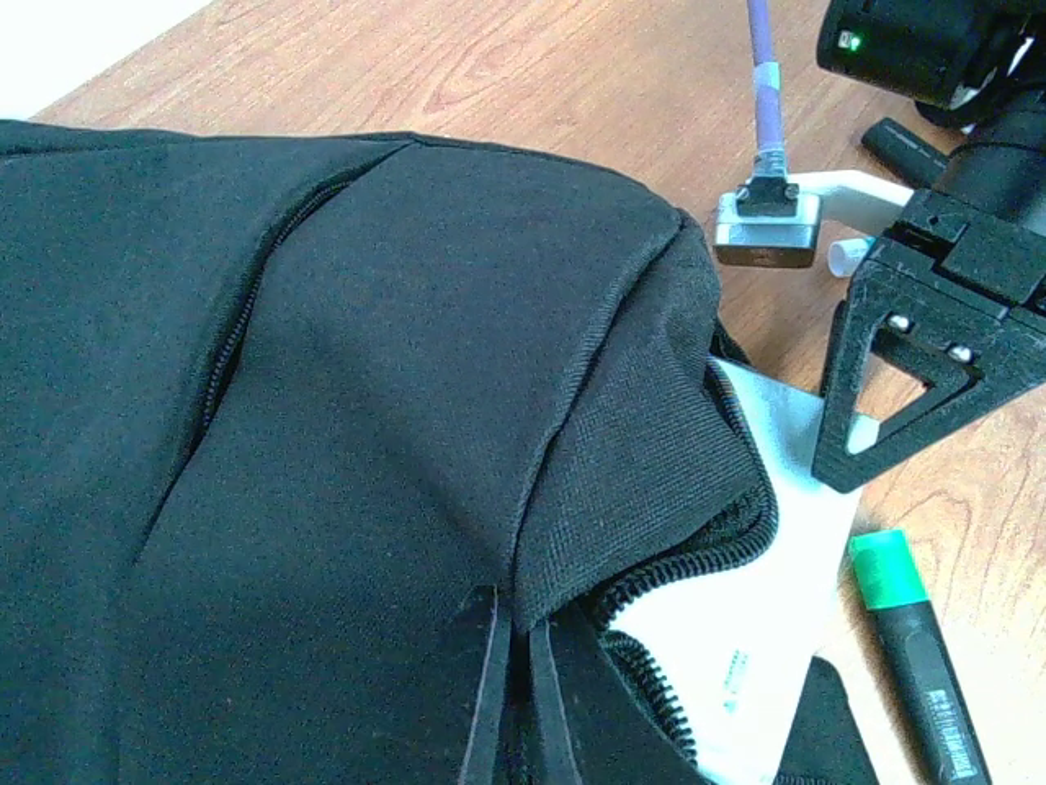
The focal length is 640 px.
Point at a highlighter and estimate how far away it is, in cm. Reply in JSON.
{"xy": [916, 654], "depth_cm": 27.0}
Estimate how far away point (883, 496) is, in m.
0.31
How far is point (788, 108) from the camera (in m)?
0.40
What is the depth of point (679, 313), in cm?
14.1
